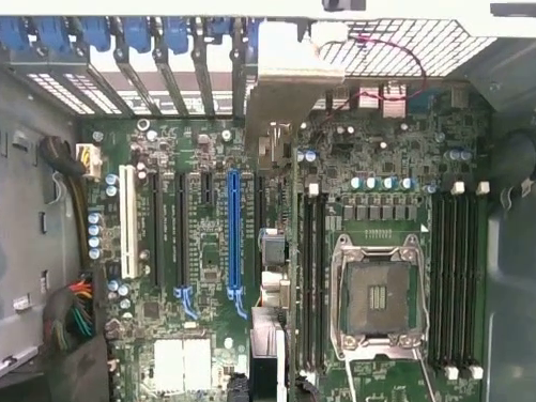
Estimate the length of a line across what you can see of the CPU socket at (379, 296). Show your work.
Physical span ≈ 7.8 cm
Edges: (331, 296), (425, 296)
Apparent span = 425 − 331 = 94 px
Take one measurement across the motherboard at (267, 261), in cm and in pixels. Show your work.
Physical span ≈ 31.6 cm
Edges: (91, 257), (483, 268)
Apparent span = √((483 − 91)² + (268 − 257)²) = 392 px
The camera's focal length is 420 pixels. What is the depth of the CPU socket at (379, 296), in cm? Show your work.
Depth = focal length × physical span / apparent span = 420 × 7.8 / 94 = 34.9 cm
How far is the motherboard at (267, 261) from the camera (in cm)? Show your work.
Depth = focal length × physical span / apparent span = 420 × 31.6 / 392 = 33.9 cm
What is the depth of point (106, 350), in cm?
31.5
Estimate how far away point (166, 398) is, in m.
0.342
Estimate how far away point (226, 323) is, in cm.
34.0
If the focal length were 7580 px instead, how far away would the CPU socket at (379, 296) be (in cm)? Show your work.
Depth = focal length × physical span / apparent span = 7580 × 7.8 / 94 = 629.0 cm
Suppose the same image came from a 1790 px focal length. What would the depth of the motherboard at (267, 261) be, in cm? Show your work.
Depth = focal length × physical span / apparent span = 1790 × 31.6 / 392 = 144.3 cm
